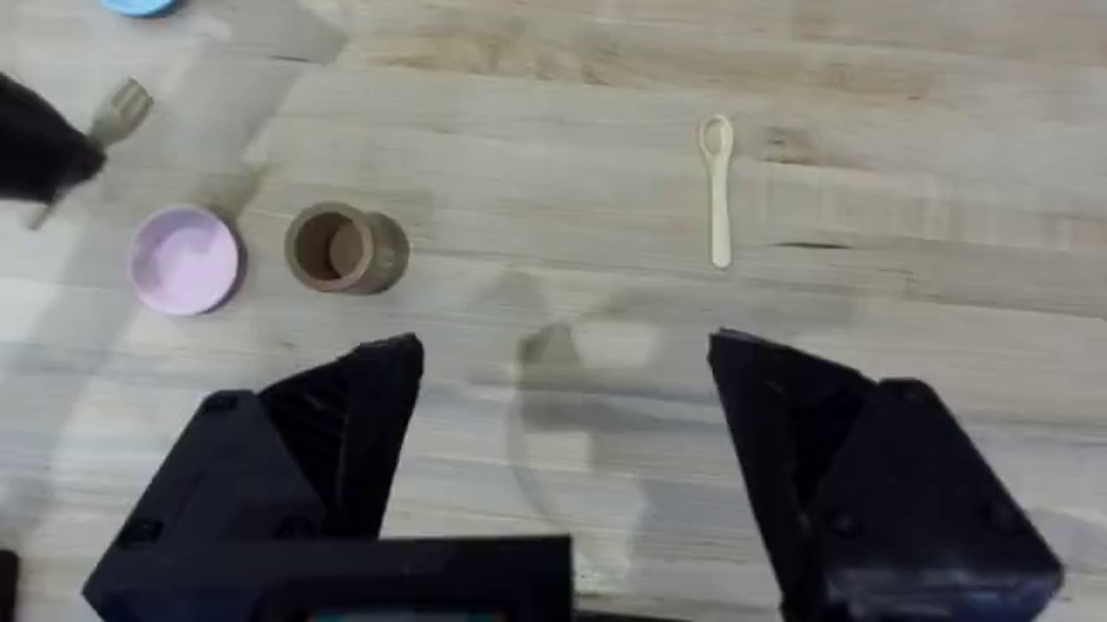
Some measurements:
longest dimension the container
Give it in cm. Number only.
8.1
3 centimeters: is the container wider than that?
Yes.
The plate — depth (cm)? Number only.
45.7
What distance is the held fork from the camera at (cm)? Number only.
37.3
